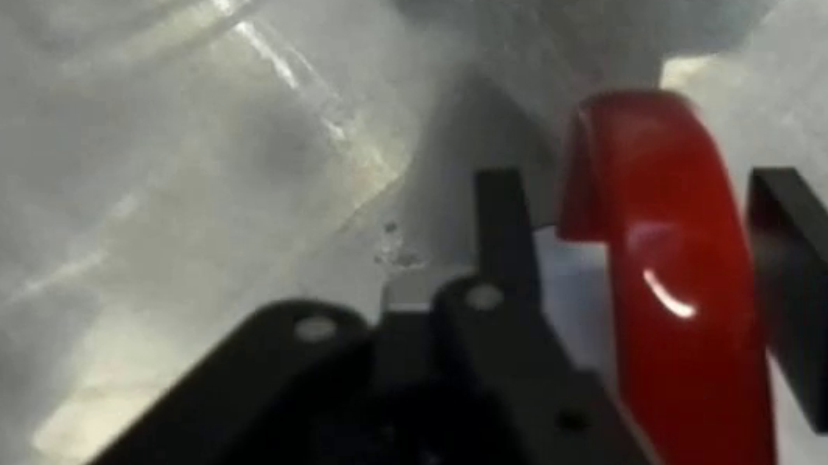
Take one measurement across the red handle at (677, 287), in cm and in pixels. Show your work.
Physical size: about 1.8 cm
Edges: (614, 306), (750, 266)
Size in the image = sqrt((750 - 614)^2 + (306 - 266)^2) = 142 px
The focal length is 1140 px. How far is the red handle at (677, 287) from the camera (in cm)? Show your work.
Depth = focal length * physical size / size in the image = 1140 * 1.8 / 142 = 14.5 cm
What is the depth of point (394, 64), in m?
0.215
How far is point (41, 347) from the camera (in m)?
0.236
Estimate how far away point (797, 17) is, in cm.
21.0
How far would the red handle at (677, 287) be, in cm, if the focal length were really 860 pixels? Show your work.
Depth = focal length * physical size / size in the image = 860 * 1.8 / 142 = 10.9 cm
